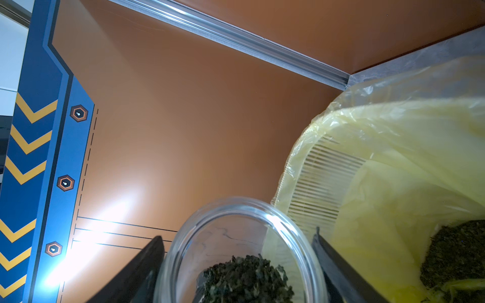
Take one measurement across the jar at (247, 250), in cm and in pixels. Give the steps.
True span ≈ 7.1 cm
Endpoints: (169, 250), (312, 250)
Span in pixels = 312 − 169 = 143 px
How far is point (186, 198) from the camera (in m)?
0.579
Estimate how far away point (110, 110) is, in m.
0.514
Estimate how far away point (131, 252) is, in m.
0.564
